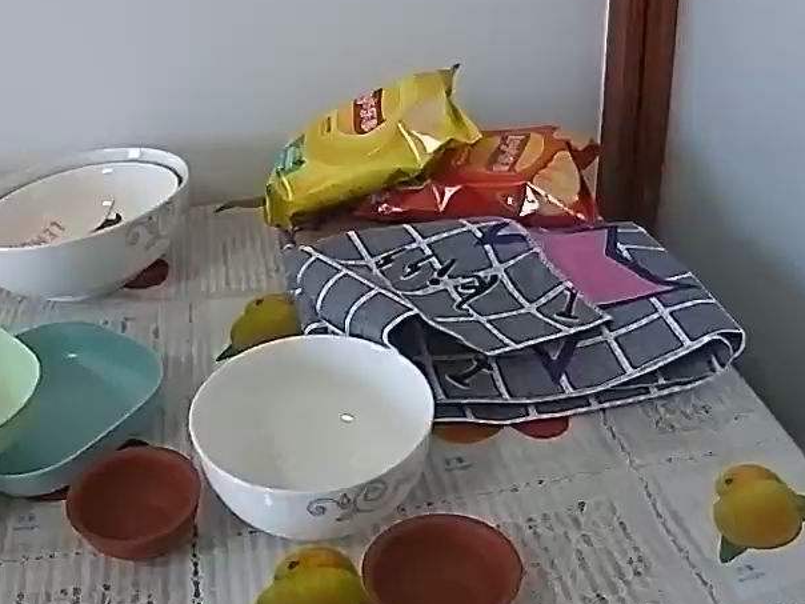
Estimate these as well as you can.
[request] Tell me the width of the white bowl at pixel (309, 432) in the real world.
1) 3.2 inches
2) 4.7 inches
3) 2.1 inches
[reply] 2) 4.7 inches
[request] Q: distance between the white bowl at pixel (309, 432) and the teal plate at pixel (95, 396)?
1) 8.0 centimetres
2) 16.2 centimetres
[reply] 2) 16.2 centimetres
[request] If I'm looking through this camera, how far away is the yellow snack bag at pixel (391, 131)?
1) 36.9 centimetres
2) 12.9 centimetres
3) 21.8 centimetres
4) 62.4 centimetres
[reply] 4) 62.4 centimetres
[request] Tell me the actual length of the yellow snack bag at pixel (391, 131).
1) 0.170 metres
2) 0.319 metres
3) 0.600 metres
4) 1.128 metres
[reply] 1) 0.170 metres
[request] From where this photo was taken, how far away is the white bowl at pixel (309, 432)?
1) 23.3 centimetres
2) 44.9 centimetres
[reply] 2) 44.9 centimetres
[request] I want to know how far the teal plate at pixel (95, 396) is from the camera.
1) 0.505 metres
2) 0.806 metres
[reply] 1) 0.505 metres
